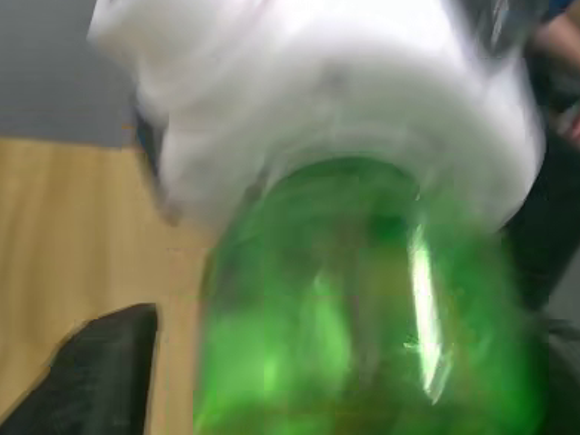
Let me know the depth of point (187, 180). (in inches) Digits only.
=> 3.5
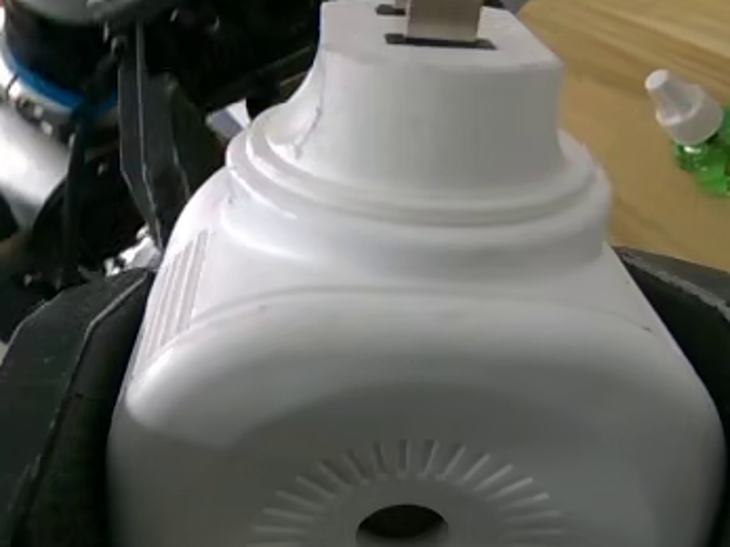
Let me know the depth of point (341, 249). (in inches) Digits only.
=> 2.7
